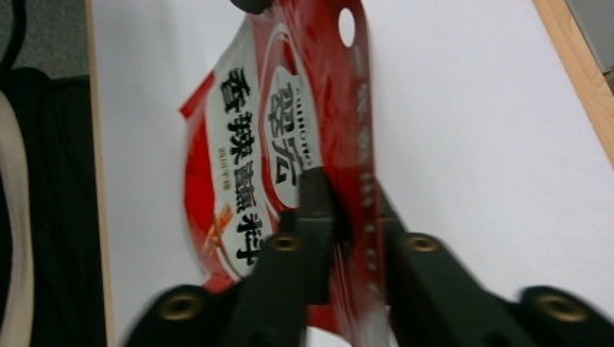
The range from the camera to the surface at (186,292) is 2.3 in.
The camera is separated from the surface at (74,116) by 13.2 in.
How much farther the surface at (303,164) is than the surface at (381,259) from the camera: 1.7 in.
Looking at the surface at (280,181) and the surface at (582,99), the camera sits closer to the surface at (280,181).
